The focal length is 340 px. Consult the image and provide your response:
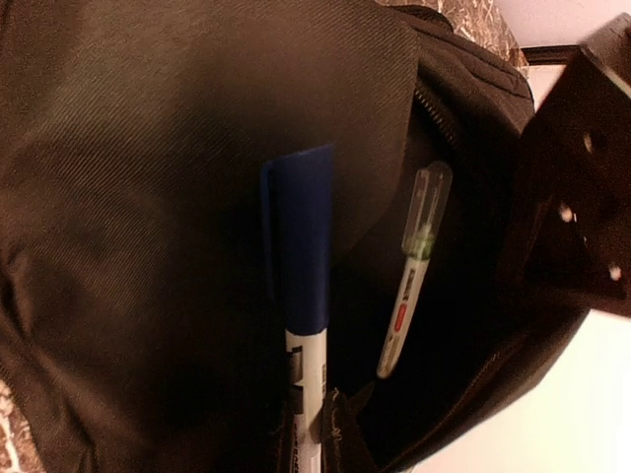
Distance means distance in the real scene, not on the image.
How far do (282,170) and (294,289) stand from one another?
0.083 ft

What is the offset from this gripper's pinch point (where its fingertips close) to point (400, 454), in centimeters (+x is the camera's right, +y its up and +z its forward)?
(3.8, -3.6, 2.0)

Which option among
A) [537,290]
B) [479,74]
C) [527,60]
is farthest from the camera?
[527,60]

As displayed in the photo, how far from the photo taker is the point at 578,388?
1.235 feet

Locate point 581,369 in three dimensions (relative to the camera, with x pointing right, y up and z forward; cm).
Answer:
(43.4, -20.8, 38.2)

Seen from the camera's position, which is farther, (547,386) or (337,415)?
(547,386)

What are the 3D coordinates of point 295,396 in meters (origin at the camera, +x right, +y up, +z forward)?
(-0.003, -0.042, 0.082)

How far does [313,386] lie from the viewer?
0.081m

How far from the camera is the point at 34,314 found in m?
0.074

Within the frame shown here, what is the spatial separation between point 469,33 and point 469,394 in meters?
0.435

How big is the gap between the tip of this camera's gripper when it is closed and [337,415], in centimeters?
2.1

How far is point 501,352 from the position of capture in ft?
0.342

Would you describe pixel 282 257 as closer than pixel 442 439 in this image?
Yes

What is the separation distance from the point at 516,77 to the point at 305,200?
10.90 inches

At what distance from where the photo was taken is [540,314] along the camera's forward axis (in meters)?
0.097

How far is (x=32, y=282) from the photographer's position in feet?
0.242

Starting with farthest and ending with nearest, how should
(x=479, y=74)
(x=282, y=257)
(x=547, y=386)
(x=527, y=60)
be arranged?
(x=527, y=60) > (x=547, y=386) > (x=479, y=74) > (x=282, y=257)

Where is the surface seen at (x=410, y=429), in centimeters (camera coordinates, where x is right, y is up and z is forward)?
(4.3, -7.9, 11.9)

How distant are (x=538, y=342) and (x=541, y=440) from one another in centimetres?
52.6

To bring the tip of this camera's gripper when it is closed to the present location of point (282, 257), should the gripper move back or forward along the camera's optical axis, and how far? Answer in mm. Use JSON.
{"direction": "back", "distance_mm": 22}

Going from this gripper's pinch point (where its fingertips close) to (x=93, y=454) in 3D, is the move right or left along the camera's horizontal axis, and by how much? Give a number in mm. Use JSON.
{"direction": "left", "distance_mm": 75}

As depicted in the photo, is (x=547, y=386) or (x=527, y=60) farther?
(x=527, y=60)

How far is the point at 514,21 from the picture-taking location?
0.473 metres

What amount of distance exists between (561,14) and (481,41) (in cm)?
25.9

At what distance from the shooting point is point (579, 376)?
1.251 feet

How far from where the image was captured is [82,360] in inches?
3.26
